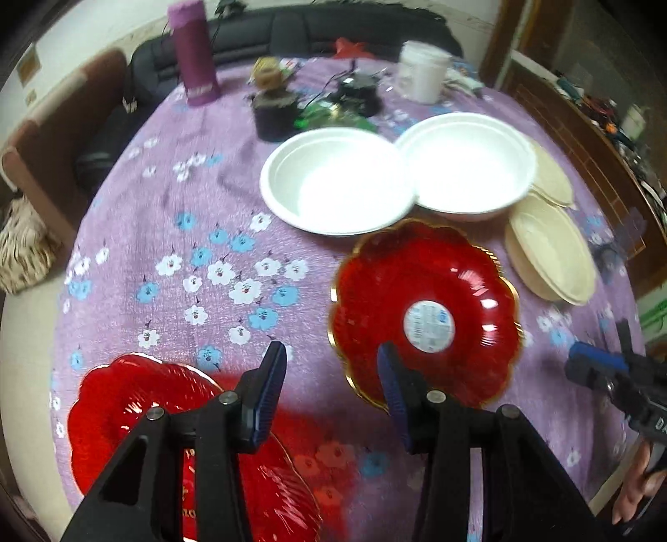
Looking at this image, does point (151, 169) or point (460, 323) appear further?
point (151, 169)

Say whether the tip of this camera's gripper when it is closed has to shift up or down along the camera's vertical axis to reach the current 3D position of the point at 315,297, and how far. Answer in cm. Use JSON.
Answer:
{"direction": "up", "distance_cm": 2.2}

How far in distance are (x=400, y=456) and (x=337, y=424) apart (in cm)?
5.6

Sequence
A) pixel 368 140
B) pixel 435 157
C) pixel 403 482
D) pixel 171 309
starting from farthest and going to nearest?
pixel 435 157, pixel 368 140, pixel 171 309, pixel 403 482

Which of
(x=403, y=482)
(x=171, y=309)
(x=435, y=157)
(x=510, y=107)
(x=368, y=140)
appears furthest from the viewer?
(x=510, y=107)

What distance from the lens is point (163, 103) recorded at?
0.352 meters

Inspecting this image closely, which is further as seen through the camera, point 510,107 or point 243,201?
point 510,107

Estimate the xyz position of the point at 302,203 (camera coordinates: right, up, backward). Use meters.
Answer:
(-0.028, 0.073, -0.234)

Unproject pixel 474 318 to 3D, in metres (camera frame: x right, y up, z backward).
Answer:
(0.126, -0.033, -0.201)

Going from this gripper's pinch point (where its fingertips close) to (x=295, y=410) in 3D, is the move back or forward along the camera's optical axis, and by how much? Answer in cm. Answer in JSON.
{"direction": "forward", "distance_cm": 3.7}

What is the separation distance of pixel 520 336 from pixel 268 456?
20.9cm

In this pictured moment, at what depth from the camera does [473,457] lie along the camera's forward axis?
153 millimetres

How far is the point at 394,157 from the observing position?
21.8cm

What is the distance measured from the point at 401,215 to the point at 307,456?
19.1 cm

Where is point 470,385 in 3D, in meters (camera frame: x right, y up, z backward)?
(0.109, -0.083, -0.169)

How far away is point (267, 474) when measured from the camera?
114 mm

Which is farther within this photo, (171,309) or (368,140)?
(368,140)

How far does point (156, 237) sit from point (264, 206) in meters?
0.119

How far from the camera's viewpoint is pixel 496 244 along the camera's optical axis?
0.782 feet

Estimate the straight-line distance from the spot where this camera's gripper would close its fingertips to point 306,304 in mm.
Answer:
76

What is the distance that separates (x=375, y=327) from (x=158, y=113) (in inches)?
21.22

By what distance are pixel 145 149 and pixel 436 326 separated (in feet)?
1.470

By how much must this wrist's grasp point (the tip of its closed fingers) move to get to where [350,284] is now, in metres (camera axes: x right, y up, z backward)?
(0.014, 0.032, -0.058)

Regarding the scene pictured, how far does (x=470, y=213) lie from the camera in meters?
0.179

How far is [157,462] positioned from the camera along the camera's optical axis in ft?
0.142

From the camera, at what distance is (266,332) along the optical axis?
0.190m

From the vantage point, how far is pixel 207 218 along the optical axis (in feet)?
0.756
